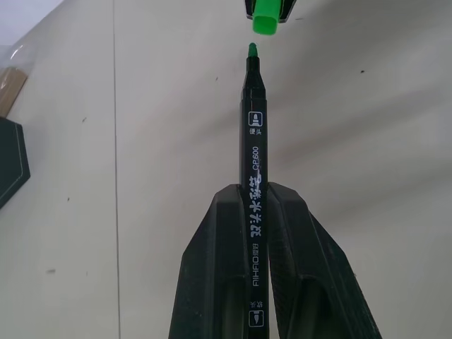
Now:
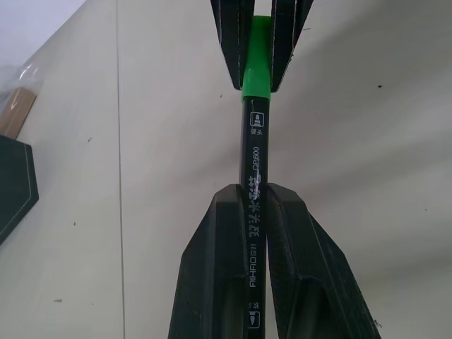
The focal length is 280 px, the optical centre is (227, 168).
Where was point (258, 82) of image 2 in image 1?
moved
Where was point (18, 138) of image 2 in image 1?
[8, 117]
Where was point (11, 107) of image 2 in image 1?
[1, 86]
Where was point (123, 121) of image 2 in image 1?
[119, 100]
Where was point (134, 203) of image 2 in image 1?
[128, 177]
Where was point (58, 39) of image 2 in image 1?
[51, 21]
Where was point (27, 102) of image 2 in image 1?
[18, 82]
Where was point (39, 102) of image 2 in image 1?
[30, 82]
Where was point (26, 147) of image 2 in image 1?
[17, 126]
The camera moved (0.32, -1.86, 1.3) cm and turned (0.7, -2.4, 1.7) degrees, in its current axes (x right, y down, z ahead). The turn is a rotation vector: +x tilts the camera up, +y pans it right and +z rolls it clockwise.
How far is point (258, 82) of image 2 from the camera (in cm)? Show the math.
Same point in image 1: it moved, so can't triangulate
Depth by eye ≈ 10.1 cm
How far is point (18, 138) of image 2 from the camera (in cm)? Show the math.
Same point in image 1: (8, 117)
Lens distortion: too large to triangulate
Depth by eye ≈ 52.8 cm
